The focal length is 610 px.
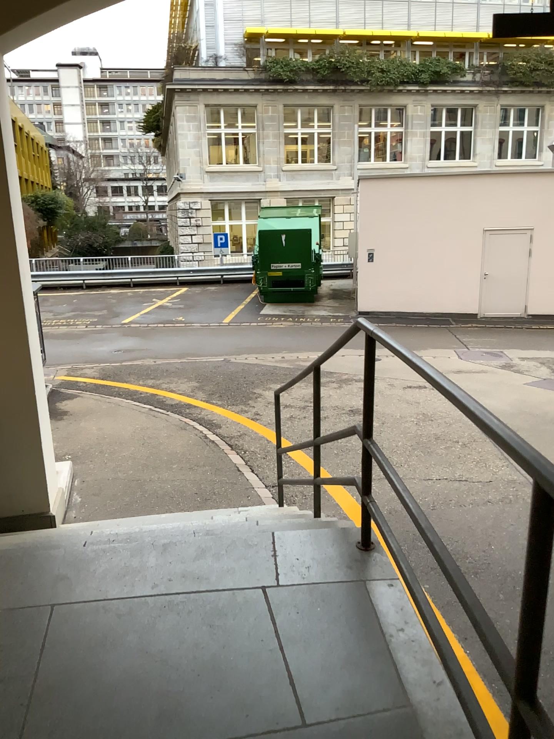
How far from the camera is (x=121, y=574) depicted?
7.74ft

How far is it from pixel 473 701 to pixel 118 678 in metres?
1.02

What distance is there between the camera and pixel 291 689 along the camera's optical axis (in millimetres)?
1771

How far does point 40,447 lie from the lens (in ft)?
14.0

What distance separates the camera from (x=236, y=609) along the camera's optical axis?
215 centimetres

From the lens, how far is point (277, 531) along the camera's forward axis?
271 cm

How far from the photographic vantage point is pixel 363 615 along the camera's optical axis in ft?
6.93

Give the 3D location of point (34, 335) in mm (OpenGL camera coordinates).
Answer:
(-1670, 183, -4242)

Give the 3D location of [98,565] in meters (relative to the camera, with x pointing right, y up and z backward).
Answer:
(-0.70, -0.81, -2.42)

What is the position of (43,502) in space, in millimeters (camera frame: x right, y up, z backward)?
(-1641, -994, -4324)

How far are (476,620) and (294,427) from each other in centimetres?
360

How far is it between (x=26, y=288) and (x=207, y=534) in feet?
7.74

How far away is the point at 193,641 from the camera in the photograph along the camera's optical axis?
199 centimetres

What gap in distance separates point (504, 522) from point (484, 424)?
12.6 ft

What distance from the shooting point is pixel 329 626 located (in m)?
2.05

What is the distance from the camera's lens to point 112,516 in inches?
163

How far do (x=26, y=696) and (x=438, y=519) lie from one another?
3.41 meters
